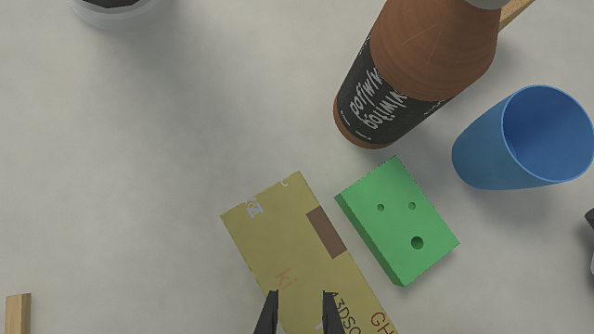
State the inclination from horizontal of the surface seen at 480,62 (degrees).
60

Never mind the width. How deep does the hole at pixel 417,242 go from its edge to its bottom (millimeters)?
13

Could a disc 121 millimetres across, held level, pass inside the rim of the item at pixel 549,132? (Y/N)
N.

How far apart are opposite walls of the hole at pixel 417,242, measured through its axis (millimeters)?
10

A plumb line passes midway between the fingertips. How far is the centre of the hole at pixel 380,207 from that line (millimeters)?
91

